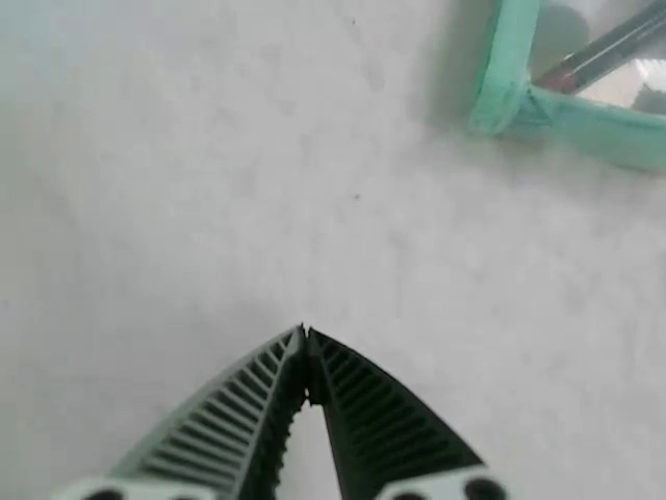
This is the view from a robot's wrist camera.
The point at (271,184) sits 6.2 in from the camera.
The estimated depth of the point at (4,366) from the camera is 5.7 in.
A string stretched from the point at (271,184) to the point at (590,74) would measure 4.6 in.
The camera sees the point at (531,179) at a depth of 6.2 in.
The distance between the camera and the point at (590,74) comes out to 6.5 in.
